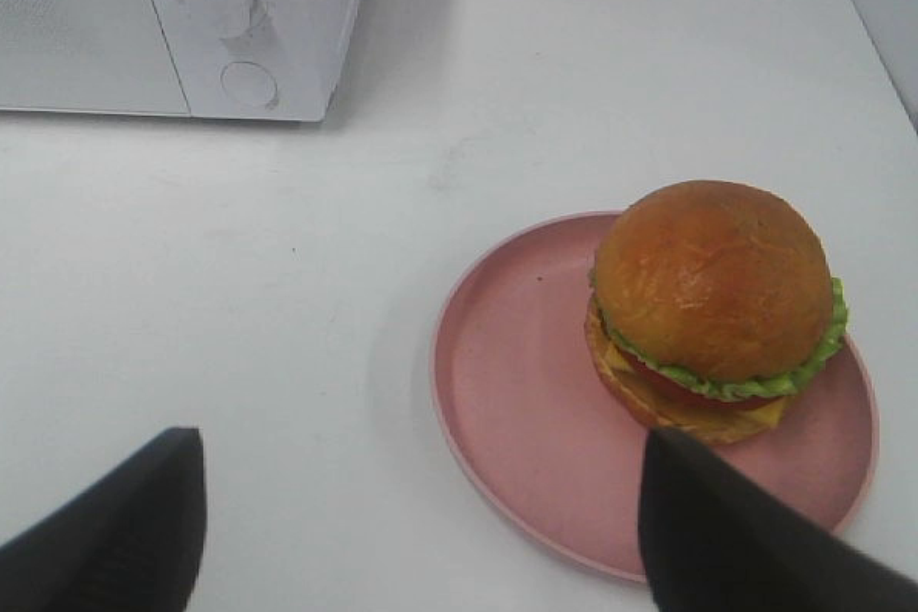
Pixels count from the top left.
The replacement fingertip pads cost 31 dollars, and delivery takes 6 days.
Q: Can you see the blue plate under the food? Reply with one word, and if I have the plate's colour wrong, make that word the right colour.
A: Pink
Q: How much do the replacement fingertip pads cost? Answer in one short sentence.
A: The replacement fingertip pads cost 31 dollars.
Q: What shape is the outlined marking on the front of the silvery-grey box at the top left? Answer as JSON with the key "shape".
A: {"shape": "circle"}
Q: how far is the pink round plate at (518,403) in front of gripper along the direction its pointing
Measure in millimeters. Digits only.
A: 243
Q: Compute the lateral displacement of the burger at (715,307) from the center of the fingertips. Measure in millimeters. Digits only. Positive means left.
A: -127
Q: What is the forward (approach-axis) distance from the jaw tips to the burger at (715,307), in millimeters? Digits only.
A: 198
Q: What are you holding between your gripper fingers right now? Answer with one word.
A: Nothing
